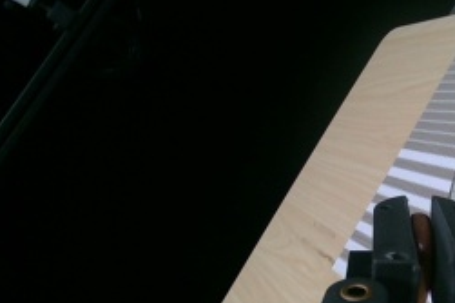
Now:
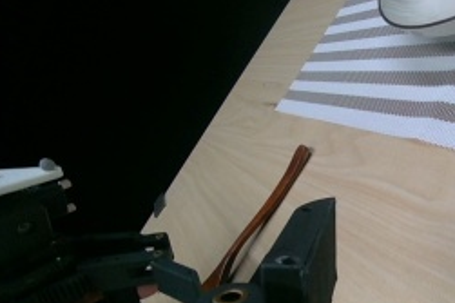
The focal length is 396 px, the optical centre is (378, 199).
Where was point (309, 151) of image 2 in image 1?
out of view
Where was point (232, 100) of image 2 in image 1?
[281, 225]
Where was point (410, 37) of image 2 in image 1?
out of view
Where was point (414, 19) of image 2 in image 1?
out of view
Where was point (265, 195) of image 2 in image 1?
out of view
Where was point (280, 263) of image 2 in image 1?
on the gripper
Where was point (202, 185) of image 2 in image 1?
out of view
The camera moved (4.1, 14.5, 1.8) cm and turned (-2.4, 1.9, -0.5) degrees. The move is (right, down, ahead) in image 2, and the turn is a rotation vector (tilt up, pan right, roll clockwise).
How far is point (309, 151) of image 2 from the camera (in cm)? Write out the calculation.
Match in image 1: out of view, so can't triangulate
Estimated depth ~ 30.5 cm
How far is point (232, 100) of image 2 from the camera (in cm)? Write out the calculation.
Match in image 1: (281, 225)
Lens distortion: small
With the camera's turn undone = (281, 225) rotated by (2.4, -1.9, 0.5) degrees = (267, 208)
Disparity in y = 208 - 100 = 108 px
Pixels from centre = 208 - 199 = 9 px
Depth = (focal length * move down - pixels from centre * move ahead) / disparity = (396 * 14.5 - 9 * 1.8) / 108 = (5742 - 16.2) / 108 = 5725.8 / 108 = 53.0 cm
